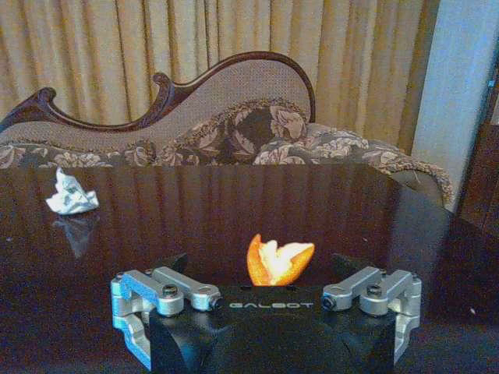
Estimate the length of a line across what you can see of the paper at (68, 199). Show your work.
Actual size ≈ 3.4 cm
Edge pixels: (59, 213), (79, 184)
Apparent size = √((79 − 59)² + (213 − 184)²) = 35 px
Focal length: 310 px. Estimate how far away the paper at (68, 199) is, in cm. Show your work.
Distance = focal length × actual size / apparent size = 310 × 3.4 / 35 = 30.1 cm
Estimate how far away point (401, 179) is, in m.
0.869
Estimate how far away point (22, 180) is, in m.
0.416
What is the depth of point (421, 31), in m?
2.093
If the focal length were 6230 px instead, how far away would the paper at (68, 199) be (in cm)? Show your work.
Distance = focal length × actual size / apparent size = 6230 × 3.4 / 35 = 605.2 cm
